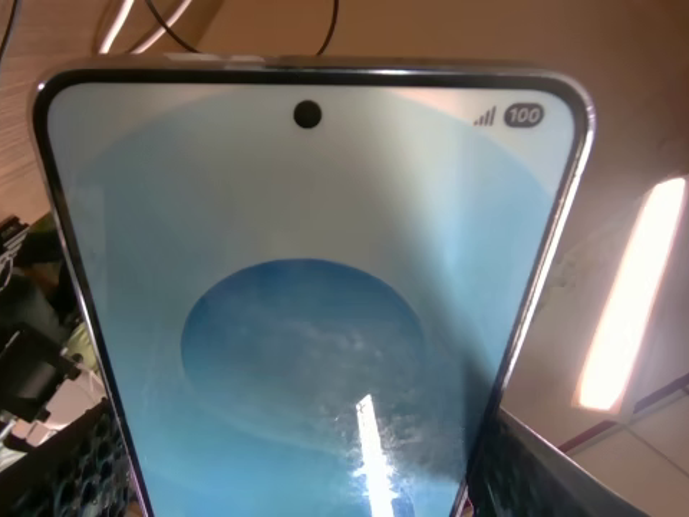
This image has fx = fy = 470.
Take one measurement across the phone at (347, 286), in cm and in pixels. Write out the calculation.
Real size ≈ 7.0 cm
Endpoints: (76, 286), (540, 286)
Apparent size = 540 - 76 = 464 px
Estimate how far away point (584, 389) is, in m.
2.311
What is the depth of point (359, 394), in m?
0.079
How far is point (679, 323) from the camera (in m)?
2.467
